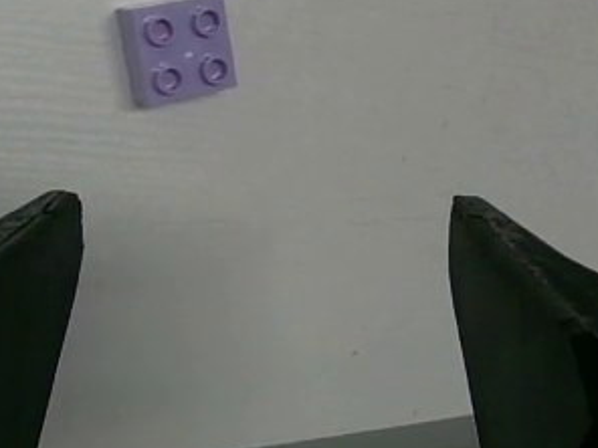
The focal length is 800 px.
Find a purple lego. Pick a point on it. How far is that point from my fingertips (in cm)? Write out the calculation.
Where the fingertips would meet: at (261, 212), depth ~ 14.9 cm
Purple lego: at (176, 43), depth ~ 25.6 cm
Ahead = object depth - fingertip depth = 25.6 - 14.9 = 10.7 cm
Right of the fingertips ~ -3.1 cm
Down from the fingertips ~ -4.2 cm
Distance = sqrt(ahead**2 + right**2 + down**2) = sqrt(10.7**2 + (-3.1)**2 + (-4.2)**2) = 11.9 cm
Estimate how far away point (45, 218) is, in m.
0.128
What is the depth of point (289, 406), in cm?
31.6
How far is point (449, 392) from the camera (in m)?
0.353
